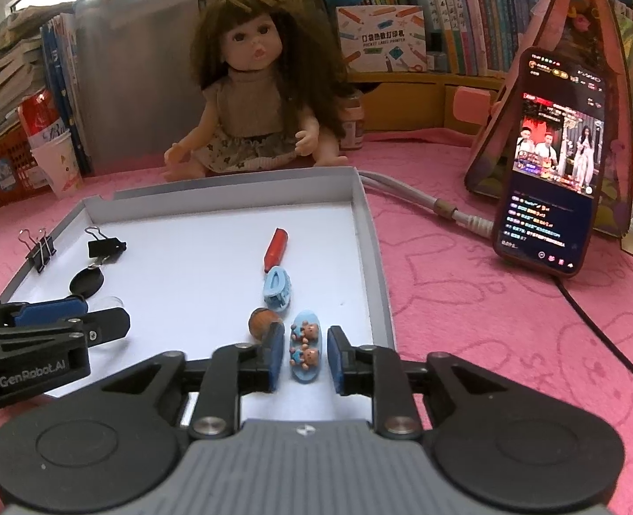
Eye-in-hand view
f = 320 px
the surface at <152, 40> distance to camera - 35.7cm
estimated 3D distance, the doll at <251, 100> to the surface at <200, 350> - 28.4cm
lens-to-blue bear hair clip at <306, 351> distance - 16.8cm
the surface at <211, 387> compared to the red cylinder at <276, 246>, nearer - the surface at <211, 387>
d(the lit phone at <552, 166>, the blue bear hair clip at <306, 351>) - 21.3cm
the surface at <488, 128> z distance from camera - 26.0cm
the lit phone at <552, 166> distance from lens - 18.7cm
